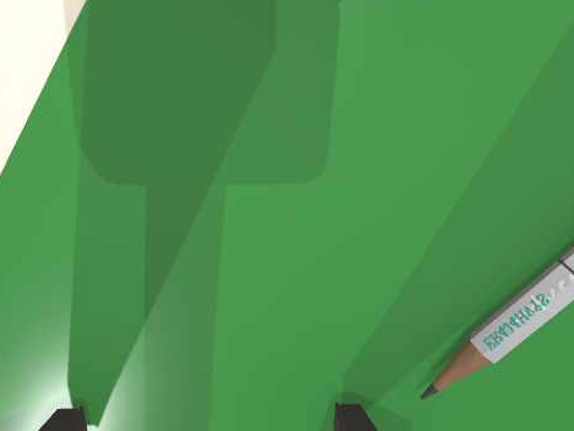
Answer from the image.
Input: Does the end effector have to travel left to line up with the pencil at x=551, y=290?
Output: No.
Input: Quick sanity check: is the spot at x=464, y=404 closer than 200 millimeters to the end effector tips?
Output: Yes.
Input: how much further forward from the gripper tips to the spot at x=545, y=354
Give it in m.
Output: Approx. 0.005 meters.
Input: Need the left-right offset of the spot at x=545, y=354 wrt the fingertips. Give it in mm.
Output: Right by 85 millimeters.
